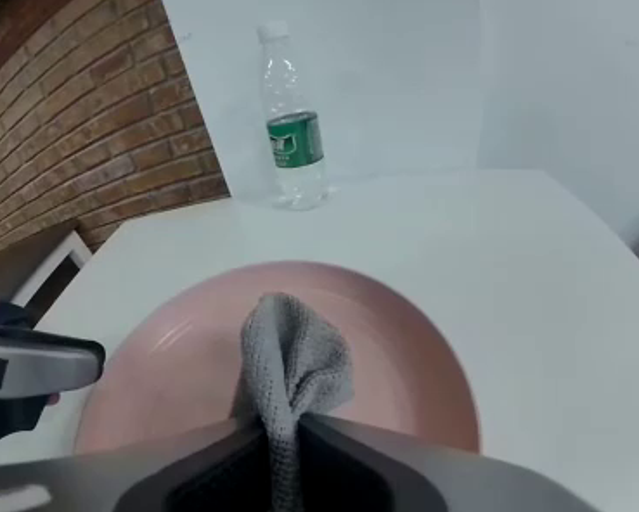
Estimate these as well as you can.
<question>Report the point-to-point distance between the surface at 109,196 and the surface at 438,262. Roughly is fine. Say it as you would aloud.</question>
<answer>eighty-three centimetres</answer>
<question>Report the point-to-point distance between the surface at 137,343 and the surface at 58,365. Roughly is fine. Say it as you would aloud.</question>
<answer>seven centimetres</answer>
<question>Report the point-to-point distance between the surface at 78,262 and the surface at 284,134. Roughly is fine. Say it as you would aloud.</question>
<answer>eighty-eight centimetres</answer>
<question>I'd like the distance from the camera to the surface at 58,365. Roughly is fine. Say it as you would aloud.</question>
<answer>eleven centimetres</answer>
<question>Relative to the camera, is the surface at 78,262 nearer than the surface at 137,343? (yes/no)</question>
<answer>no</answer>
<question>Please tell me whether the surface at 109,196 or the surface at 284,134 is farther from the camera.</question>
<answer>the surface at 109,196</answer>
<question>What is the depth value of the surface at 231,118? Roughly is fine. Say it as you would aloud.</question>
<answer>thirty-six centimetres</answer>
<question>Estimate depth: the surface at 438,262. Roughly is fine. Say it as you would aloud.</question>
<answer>twenty-five centimetres</answer>
